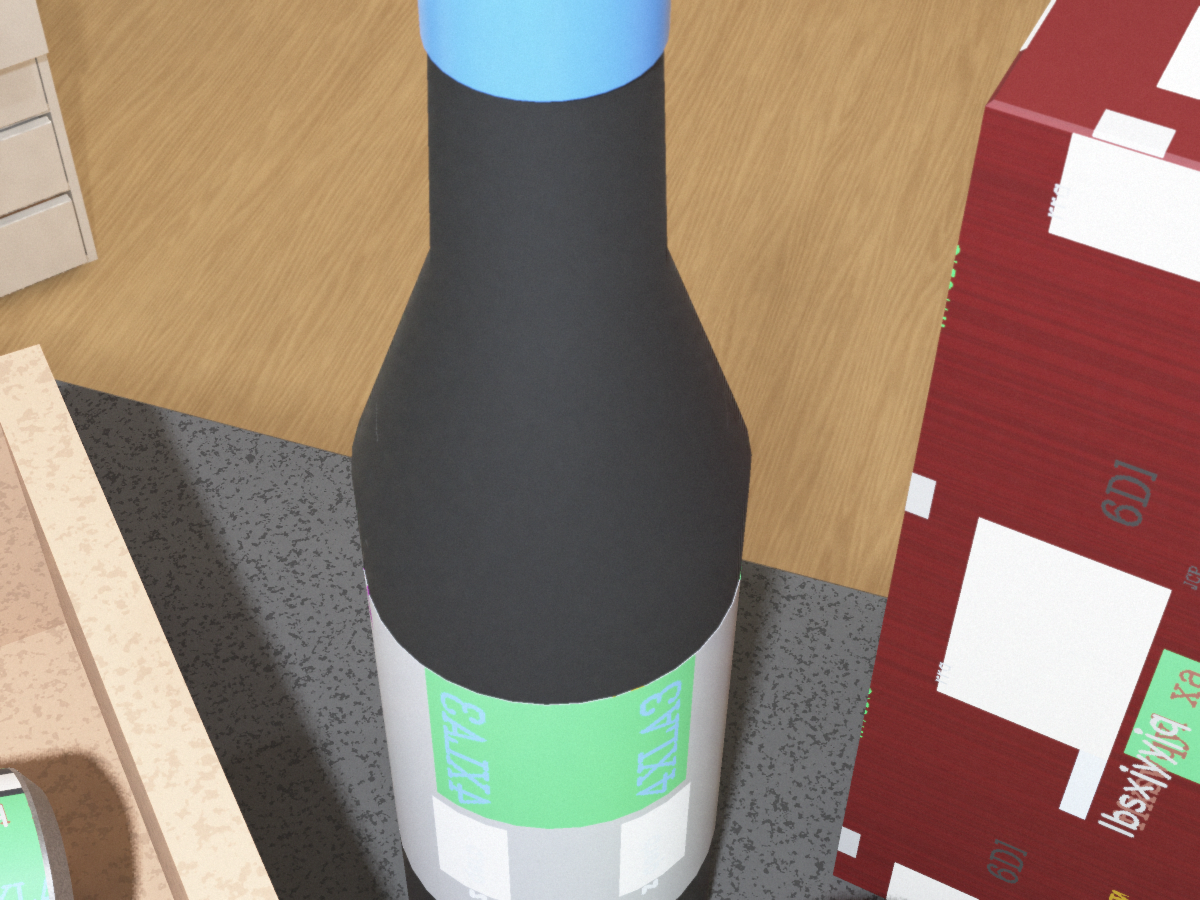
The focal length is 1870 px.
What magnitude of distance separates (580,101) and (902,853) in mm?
204

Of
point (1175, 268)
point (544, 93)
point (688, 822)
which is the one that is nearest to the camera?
point (544, 93)

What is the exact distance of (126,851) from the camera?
387 millimetres

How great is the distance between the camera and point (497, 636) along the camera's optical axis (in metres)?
0.267

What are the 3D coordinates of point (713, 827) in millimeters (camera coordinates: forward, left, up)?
(346, -21, -70)

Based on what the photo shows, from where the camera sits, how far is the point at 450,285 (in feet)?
0.798

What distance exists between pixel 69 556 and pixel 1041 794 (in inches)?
7.19

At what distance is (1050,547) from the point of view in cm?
29.1

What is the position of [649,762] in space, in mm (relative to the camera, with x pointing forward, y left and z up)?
(297, -8, -50)

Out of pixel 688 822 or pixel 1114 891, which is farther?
pixel 1114 891

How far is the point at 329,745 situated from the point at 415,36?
6.024 ft

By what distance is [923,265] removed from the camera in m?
1.900

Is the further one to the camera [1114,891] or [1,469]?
[1,469]

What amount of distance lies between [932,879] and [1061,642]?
0.085 metres

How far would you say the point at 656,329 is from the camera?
0.249 m

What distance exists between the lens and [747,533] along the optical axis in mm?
1660

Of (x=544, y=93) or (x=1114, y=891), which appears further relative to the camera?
(x=1114, y=891)

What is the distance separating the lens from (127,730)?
32.2 centimetres

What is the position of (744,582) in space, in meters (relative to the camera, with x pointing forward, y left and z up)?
(0.440, -0.034, -0.031)

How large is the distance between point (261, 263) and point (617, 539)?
1684mm

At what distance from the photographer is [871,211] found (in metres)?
1.956

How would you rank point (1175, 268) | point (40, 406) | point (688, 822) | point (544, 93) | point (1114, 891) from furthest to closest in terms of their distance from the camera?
point (40, 406), point (1114, 891), point (688, 822), point (1175, 268), point (544, 93)
